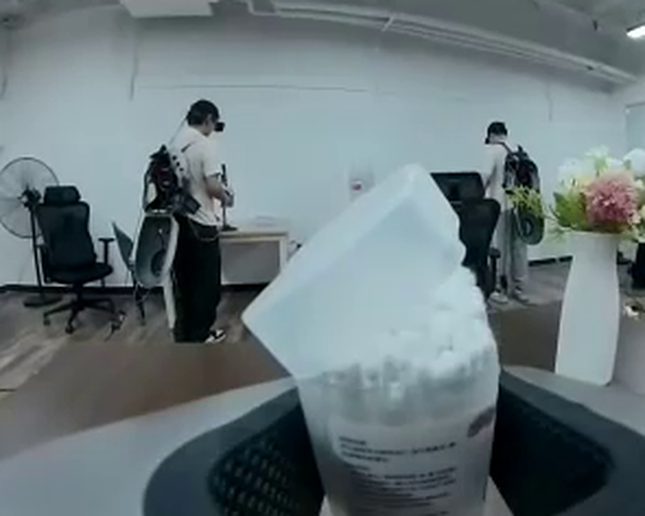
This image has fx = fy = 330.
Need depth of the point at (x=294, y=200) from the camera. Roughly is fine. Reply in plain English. Measured from the camera, the point at (x=294, y=200) is 3.3 m away.
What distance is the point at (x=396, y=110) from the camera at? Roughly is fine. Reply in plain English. Seen from the camera, the point at (x=396, y=110) lies at a depth of 3.2 m.
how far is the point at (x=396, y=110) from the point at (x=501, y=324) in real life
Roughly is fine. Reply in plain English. The vector from the point at (x=501, y=324) to the point at (x=396, y=110) has a length of 3.1 m.
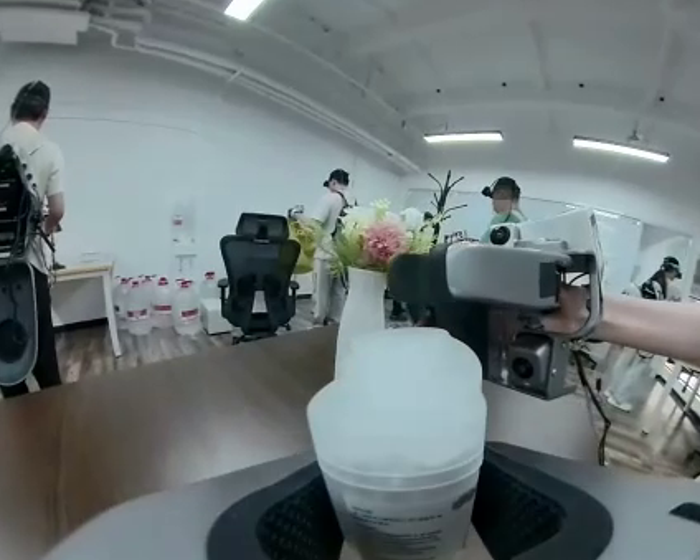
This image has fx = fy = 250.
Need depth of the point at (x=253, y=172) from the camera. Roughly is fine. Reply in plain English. Measured from the camera, the point at (x=253, y=172) is 3.2 m away.
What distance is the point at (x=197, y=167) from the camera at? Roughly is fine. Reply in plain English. Seen from the camera, the point at (x=197, y=167) lies at a depth of 2.7 m.
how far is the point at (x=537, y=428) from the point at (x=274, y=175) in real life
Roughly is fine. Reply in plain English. The vector from the point at (x=274, y=175) to the point at (x=537, y=428) has a length of 3.8 m.
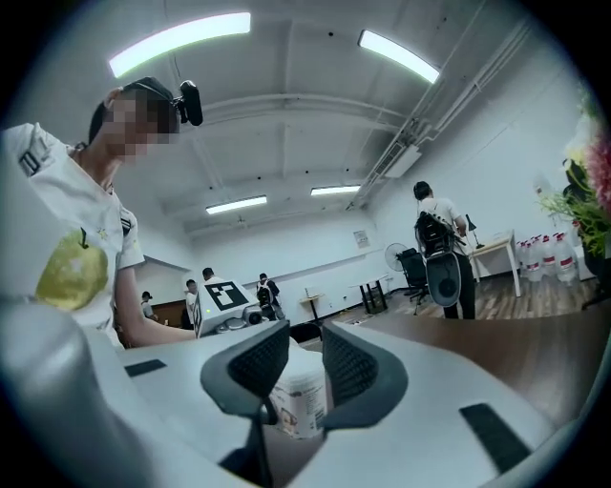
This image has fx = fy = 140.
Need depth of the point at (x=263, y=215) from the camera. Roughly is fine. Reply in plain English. Measured from the camera, the point at (x=263, y=215) is 3.7 m away.
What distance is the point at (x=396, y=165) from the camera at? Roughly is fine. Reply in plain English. Seen from the camera, the point at (x=396, y=165) lies at a depth of 2.5 m.
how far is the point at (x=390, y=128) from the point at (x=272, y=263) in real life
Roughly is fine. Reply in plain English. The vector from the point at (x=272, y=263) to the point at (x=390, y=128) has a length of 4.0 m.
